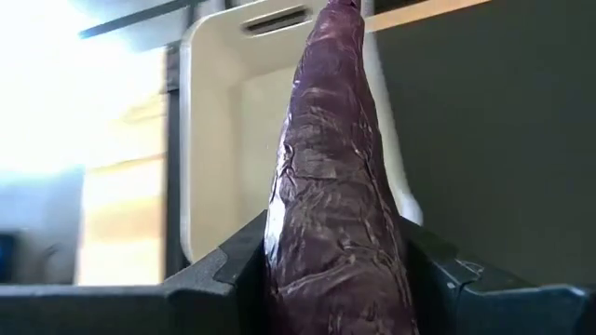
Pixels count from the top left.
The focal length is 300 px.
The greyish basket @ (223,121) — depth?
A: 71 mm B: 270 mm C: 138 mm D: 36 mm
B
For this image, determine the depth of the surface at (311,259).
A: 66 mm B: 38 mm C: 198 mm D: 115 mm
A
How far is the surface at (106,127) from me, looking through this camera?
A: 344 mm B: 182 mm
A
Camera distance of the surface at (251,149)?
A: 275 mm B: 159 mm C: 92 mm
A
